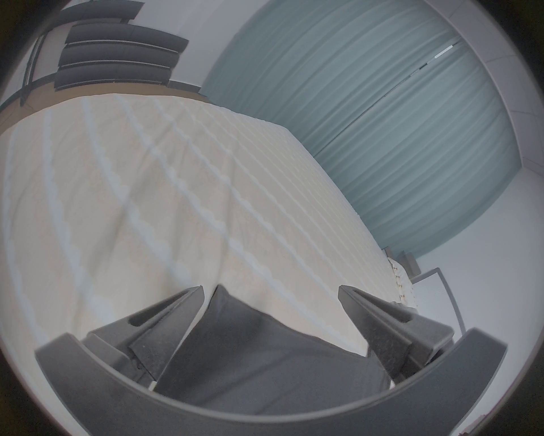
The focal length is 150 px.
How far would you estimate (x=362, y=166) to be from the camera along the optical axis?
117.1 cm

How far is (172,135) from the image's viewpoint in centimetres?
21.3

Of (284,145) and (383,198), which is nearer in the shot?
(284,145)

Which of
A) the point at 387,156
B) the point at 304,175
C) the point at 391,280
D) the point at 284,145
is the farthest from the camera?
the point at 387,156

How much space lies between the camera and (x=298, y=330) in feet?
0.585

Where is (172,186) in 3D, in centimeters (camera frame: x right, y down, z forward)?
(-13.1, -4.3, 17.1)

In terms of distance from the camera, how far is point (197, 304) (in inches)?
3.44

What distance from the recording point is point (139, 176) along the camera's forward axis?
142mm

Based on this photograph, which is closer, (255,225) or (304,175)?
(255,225)

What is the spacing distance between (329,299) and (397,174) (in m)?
1.427

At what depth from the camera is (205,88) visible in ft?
4.556

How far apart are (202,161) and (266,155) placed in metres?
0.252

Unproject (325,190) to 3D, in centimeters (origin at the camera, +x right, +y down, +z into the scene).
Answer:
(27.4, -13.9, 71.2)

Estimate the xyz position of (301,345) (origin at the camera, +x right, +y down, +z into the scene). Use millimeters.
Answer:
(41, 174, 161)

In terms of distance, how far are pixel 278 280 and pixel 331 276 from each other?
0.170 metres

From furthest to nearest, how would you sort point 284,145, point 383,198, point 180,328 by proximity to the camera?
point 383,198 → point 284,145 → point 180,328

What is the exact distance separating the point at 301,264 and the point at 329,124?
1.353 m

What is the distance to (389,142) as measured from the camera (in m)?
0.978

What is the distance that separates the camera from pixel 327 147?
1227 millimetres

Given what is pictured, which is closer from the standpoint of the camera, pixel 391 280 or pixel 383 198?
pixel 391 280

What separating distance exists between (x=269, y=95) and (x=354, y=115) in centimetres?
82.6

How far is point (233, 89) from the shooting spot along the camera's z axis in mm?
1299

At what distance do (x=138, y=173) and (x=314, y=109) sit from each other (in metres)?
1.462
